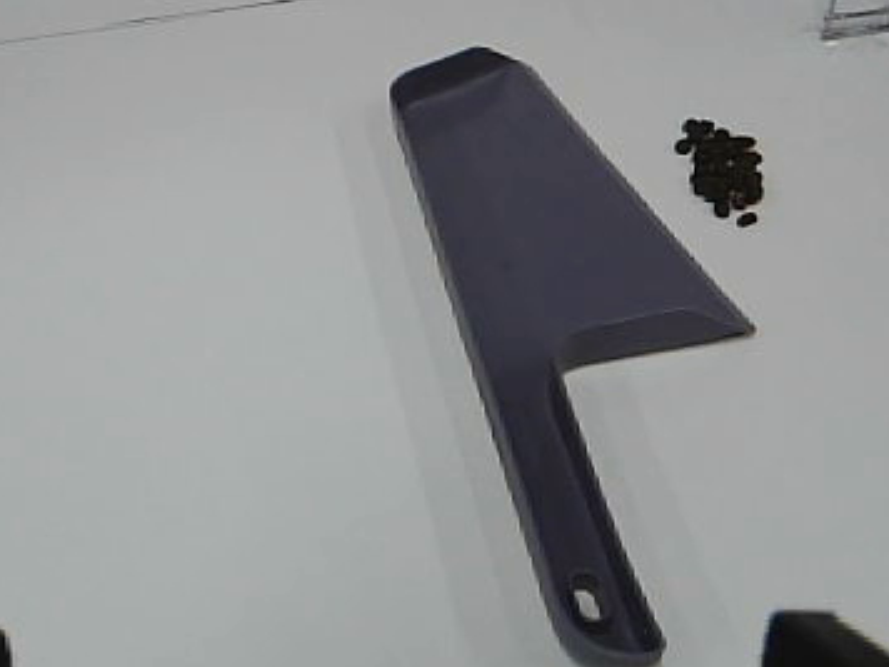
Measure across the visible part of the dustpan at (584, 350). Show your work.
True size ≈ 11.1 cm
Endpoints: (478, 384), (732, 303)
Size in the image = sqrt((732 - 478)^2 + (384 - 303)^2) = 267 px
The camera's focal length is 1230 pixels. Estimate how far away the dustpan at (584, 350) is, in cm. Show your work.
Distance = focal length * true size / size in the image = 1230 * 11.1 / 267 = 51.1 cm
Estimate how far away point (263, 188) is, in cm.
57.1
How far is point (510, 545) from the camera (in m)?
0.431
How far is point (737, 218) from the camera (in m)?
0.533
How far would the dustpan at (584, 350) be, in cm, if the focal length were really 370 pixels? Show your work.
Distance = focal length * true size / size in the image = 370 * 11.1 / 267 = 15.4 cm
